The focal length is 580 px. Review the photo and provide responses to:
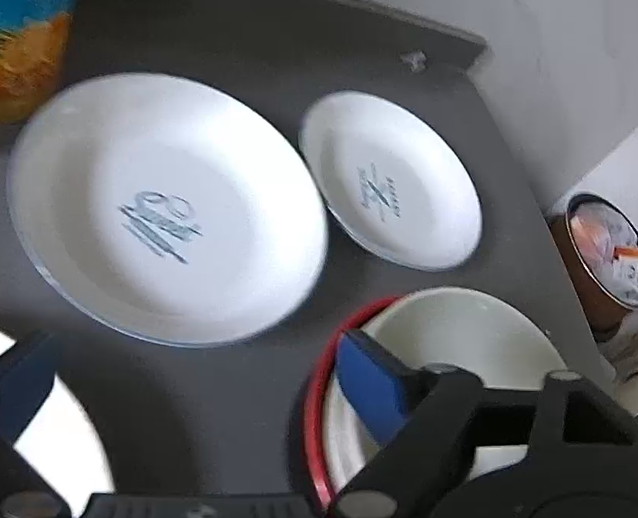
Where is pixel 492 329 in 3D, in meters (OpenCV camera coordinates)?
(0.104, 0.042, 0.327)

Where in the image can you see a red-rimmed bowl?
(322, 379)

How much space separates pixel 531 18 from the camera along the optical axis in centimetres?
65.9

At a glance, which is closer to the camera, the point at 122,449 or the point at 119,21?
the point at 122,449

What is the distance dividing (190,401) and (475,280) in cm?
28.1

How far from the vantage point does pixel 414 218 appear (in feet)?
1.591

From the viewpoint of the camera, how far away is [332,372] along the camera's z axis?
0.283 meters

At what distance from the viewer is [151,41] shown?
0.452 metres

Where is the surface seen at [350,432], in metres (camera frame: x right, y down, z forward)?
(0.016, 0.077, 0.249)

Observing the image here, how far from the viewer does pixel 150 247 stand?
35.1 cm

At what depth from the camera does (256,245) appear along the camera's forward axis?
388mm

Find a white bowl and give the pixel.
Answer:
(452, 351)

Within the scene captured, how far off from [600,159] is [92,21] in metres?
1.030

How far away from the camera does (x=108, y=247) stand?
33.6 cm

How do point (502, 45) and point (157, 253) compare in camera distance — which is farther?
point (502, 45)

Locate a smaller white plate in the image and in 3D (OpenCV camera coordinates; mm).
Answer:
(391,182), at (64, -66, 495)

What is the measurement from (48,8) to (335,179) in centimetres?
25.8

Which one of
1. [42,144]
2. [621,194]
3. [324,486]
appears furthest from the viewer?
[621,194]

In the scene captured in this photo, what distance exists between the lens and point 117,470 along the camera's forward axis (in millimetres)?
280

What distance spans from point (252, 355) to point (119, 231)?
11.6 cm
